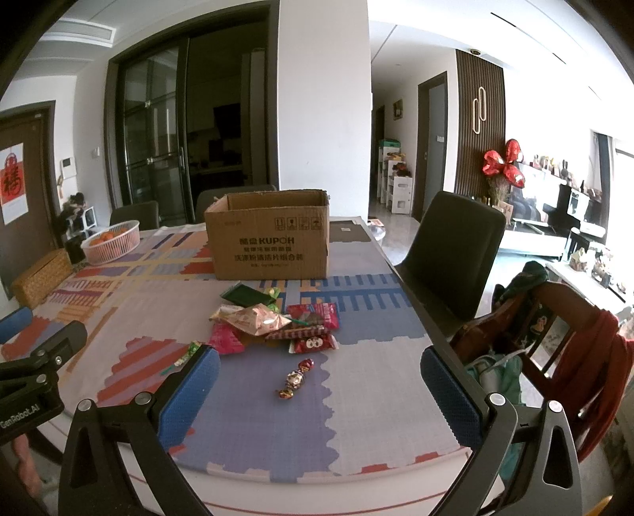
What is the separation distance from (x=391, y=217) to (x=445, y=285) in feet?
9.708

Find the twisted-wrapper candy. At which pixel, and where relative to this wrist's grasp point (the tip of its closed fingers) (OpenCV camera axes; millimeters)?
(295, 379), offset (-29, 84, 130)

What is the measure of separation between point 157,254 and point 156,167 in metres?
1.465

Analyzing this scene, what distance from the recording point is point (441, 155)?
271.8 cm

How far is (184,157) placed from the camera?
1.492 meters

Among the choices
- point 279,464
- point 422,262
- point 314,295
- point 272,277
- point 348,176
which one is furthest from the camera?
point 348,176

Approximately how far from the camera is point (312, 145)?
141.0 cm

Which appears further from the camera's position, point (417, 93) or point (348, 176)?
point (417, 93)

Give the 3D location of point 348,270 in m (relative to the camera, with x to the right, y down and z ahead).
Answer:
(0.061, -0.007, 0.524)

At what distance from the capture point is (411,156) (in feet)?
10.910

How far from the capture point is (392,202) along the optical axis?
365.5cm

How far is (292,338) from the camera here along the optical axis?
32.3 centimetres

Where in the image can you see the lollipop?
(186,355)

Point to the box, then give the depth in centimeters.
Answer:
(272,242), 44.1 centimeters

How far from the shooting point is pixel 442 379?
8.0 cm

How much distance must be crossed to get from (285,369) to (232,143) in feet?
5.890

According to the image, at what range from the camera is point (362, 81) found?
119.2 centimetres

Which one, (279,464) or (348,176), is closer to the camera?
(279,464)

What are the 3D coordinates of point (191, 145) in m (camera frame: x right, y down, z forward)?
(-0.987, -0.978, 1.504)

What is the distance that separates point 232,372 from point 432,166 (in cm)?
361.7
